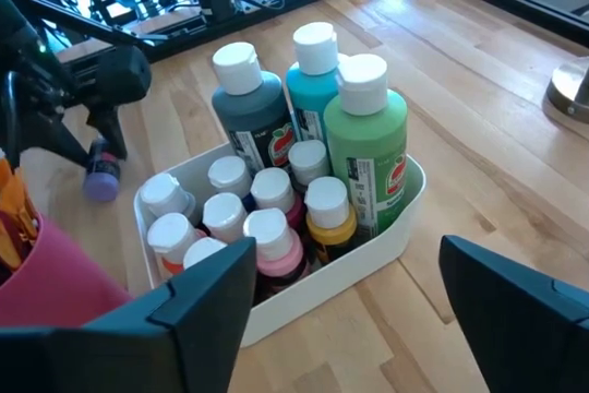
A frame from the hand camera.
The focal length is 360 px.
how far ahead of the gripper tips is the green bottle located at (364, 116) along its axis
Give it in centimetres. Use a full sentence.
The approach-axis offset between the TCP and the green bottle located at (364, 116) is 10.6 cm.

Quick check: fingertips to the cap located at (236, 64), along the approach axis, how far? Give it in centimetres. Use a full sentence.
The approach-axis offset between the TCP and the cap located at (236, 64) is 13.3 cm.

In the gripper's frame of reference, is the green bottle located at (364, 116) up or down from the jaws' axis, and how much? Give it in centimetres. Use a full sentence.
The gripper's vertical error to the green bottle located at (364, 116), expressed in its own frame, is 2.6 cm up.

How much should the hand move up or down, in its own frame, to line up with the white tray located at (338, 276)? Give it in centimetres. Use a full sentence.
In the gripper's frame, the vertical correction needed to align with the white tray located at (338, 276) is 9.3 cm down.

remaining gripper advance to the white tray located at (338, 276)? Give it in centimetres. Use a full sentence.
Along the gripper's pointing direction, the white tray located at (338, 276) lies ahead of the fingertips by 12.7 cm.

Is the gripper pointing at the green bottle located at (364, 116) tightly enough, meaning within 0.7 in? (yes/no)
No.

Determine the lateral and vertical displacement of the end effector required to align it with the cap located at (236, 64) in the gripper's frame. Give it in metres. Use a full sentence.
To center the cap located at (236, 64) on the tool axis, the gripper moves 0.064 m left and 0.053 m up.

